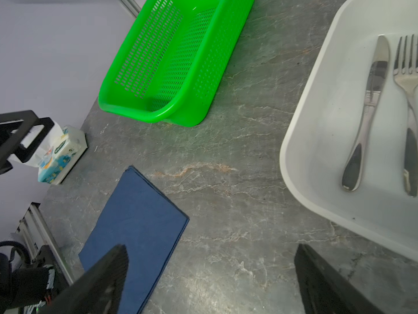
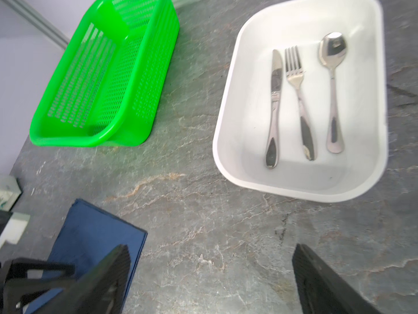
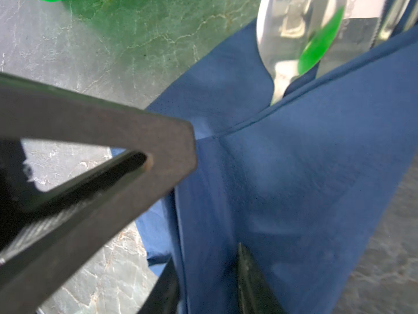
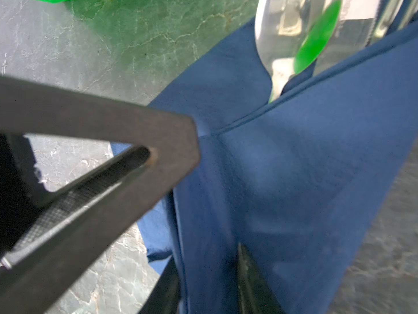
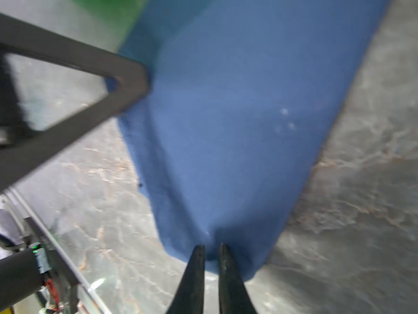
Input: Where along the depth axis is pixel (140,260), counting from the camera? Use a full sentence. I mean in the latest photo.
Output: Looking through the camera, pixel (140,260) is about 17.2 centimetres away.
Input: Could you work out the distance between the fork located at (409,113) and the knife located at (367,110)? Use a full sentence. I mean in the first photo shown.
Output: The segment joining the fork located at (409,113) and the knife located at (367,110) has a length of 3.5 centimetres.
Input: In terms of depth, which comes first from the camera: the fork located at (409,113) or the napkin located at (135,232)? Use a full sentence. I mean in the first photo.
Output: From the camera's viewpoint, the closer of the fork located at (409,113) and the napkin located at (135,232) is the fork.
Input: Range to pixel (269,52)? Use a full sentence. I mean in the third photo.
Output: The image puts pixel (269,52) at a depth of 8.7 centimetres.
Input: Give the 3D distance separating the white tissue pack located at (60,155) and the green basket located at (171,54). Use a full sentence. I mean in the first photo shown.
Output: distance from the white tissue pack located at (60,155) to the green basket located at (171,54) is roughly 39.2 centimetres
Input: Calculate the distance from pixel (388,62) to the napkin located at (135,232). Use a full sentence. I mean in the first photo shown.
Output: A string stretched from pixel (388,62) to the napkin located at (135,232) would measure 43.5 centimetres.
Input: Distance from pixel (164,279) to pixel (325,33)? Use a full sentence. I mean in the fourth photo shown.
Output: As the crow flies, pixel (325,33) to pixel (164,279) is 11.3 centimetres.
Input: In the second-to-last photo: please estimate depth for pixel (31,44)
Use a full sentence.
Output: The camera is separated from pixel (31,44) by 23.7 centimetres.
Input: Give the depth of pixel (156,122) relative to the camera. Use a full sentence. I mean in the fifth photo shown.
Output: Pixel (156,122) appears at a camera distance of 11.3 centimetres.
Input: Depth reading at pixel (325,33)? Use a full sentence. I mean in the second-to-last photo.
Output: The depth of pixel (325,33) is 7.9 centimetres.
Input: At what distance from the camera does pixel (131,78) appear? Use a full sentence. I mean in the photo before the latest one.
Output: The scene depth at pixel (131,78) is 14.9 centimetres.
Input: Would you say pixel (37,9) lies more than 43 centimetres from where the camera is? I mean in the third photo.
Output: no
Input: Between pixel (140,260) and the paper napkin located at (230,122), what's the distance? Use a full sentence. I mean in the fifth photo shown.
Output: Measured point to point, pixel (140,260) and the paper napkin located at (230,122) are 14.6 centimetres apart.
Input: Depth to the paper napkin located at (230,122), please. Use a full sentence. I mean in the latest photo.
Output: The z-distance from the camera to the paper napkin located at (230,122) is 8.8 centimetres.
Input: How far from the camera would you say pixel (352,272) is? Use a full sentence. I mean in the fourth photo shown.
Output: As far as I can tell, pixel (352,272) is 8.8 centimetres from the camera.
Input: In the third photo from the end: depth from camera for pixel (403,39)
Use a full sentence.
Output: In camera coordinates, pixel (403,39) has a depth of 6.7 centimetres.
